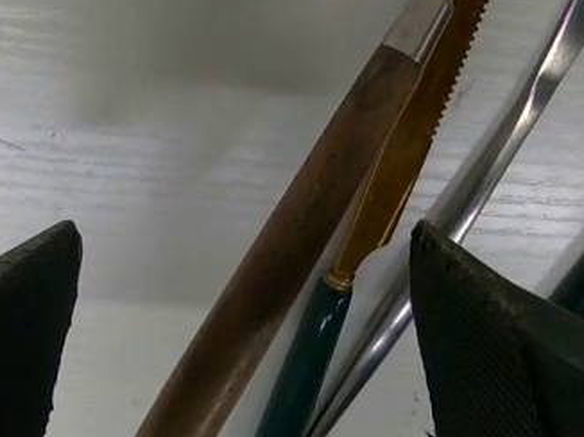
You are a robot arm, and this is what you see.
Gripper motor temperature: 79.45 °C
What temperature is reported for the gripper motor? The gripper motor temperature is reported as 79.45 °C.
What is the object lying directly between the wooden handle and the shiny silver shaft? A gold serrated knife
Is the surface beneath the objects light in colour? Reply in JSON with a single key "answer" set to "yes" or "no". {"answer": "yes"}
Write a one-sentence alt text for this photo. A robot gripper's dark fingers hover over a wooden-handled tool, a gold knife with a green handle and a slim silver utensil on a pale surface.
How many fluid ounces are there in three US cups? There are 24 US fluid ounces in three US cups.
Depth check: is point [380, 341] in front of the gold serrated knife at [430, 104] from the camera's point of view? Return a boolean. False
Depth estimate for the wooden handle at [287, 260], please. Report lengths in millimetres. 142
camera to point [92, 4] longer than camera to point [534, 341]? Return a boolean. True
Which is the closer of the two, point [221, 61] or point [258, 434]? point [221, 61]
